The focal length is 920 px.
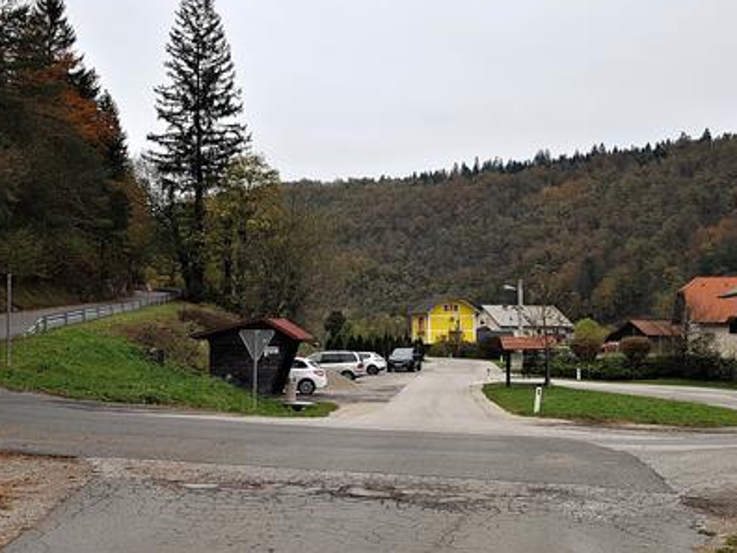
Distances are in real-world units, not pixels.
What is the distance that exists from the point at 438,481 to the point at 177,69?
55466mm

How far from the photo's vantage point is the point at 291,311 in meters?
58.1

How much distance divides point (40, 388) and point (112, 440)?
9.62 meters

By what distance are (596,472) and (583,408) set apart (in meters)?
14.8

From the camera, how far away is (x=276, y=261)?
187 feet

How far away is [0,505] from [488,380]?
43825mm

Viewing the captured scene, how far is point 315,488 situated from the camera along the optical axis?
11506mm

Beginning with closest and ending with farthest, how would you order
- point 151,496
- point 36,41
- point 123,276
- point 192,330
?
point 151,496
point 192,330
point 36,41
point 123,276

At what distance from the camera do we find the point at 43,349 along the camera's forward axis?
1140 inches

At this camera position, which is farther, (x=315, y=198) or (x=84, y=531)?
(x=315, y=198)

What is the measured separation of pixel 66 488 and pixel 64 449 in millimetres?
3083

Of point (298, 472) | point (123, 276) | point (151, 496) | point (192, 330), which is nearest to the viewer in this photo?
point (151, 496)

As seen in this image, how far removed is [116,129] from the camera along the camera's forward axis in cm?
7290

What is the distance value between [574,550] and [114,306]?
142ft

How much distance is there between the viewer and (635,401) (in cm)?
3072

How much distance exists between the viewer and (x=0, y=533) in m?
8.88

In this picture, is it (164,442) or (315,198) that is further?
(315,198)

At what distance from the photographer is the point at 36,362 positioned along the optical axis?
87.0 ft

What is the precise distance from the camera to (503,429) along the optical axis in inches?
823

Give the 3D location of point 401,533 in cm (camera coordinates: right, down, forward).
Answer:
(32, 257, 918)

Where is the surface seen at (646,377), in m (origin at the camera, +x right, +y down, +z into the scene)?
(16.35, 5.93, 54.68)

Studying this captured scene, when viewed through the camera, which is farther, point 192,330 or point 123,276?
point 123,276

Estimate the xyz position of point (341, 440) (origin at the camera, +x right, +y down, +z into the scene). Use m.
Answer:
(-0.49, 2.94, 16.51)
